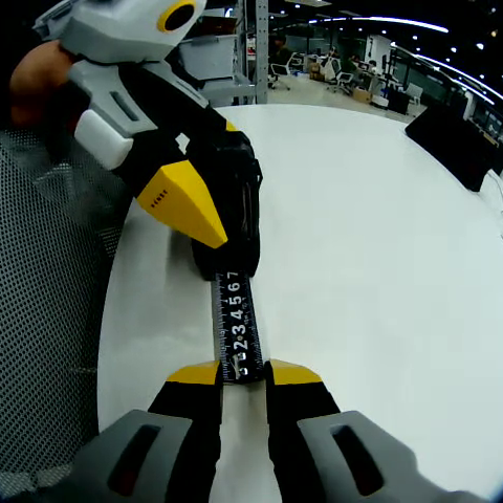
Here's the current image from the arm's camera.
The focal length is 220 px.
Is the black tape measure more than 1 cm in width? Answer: Yes.
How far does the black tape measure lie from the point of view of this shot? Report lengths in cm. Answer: Approx. 13.0 cm.
